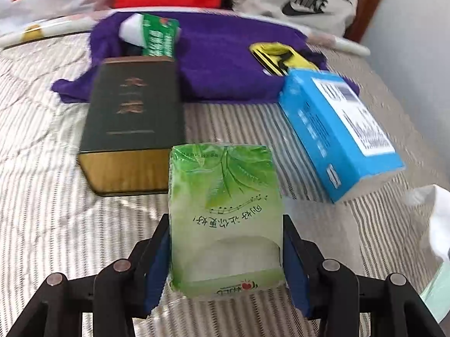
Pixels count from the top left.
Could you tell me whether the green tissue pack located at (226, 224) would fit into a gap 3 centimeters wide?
no
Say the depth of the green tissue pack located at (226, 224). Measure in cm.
10
